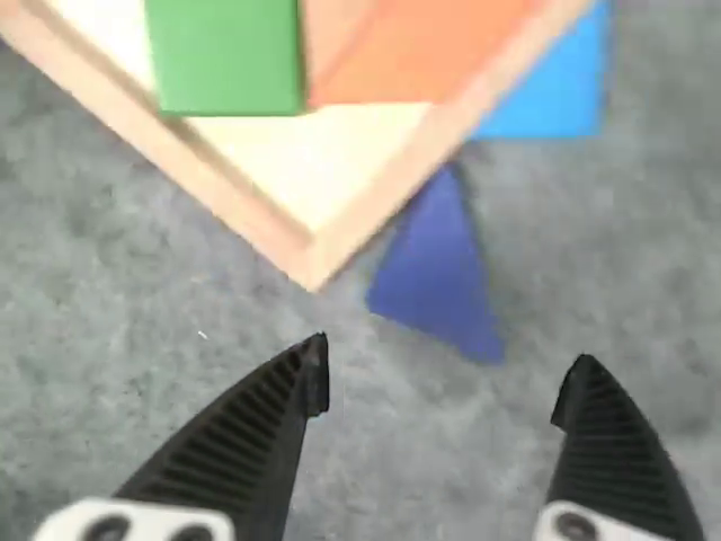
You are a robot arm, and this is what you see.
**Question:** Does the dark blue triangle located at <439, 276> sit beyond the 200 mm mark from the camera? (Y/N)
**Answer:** N.

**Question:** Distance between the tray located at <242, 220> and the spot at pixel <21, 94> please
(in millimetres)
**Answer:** About 65 mm.

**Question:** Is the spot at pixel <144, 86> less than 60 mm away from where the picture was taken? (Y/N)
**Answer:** N.

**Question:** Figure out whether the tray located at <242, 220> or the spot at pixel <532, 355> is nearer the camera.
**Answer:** The tray located at <242, 220>.

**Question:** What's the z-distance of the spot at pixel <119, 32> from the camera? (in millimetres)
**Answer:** About 125 mm.

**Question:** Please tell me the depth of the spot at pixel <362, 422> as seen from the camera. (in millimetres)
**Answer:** About 169 mm.

